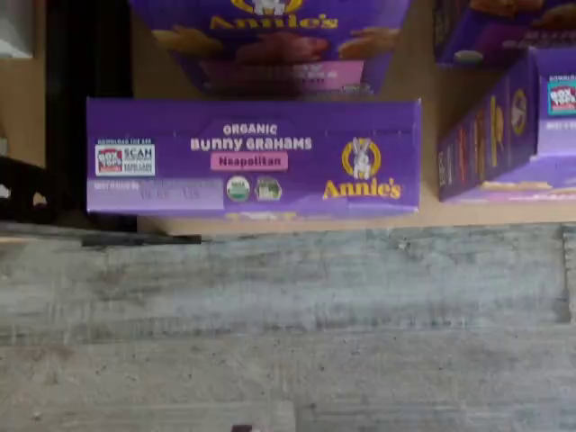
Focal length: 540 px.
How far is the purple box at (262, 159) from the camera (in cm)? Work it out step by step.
Physical span ~ 13.5 cm
Edges: (89, 158), (420, 161)
Span in pixels = sqrt((420 - 89)**2 + (161 - 158)**2) = 331 px
Depth = focal length * physical span / span in pixels = 540 * 13.5 / 331 = 22.0 cm
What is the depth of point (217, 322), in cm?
49.3
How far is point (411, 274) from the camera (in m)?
0.48
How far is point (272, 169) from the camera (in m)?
0.22
